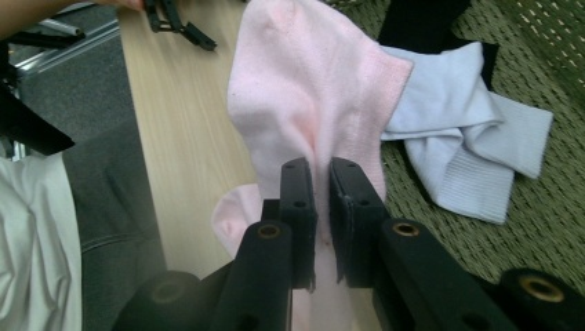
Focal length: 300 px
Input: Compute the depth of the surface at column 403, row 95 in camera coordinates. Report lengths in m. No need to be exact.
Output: 0.28
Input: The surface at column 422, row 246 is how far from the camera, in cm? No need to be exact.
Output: 6
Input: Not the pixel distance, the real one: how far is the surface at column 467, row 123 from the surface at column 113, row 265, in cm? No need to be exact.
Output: 44
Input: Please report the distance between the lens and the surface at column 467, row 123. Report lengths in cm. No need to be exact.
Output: 26
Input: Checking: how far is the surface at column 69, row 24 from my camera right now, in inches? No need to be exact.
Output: 52
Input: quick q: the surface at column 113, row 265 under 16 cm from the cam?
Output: No.
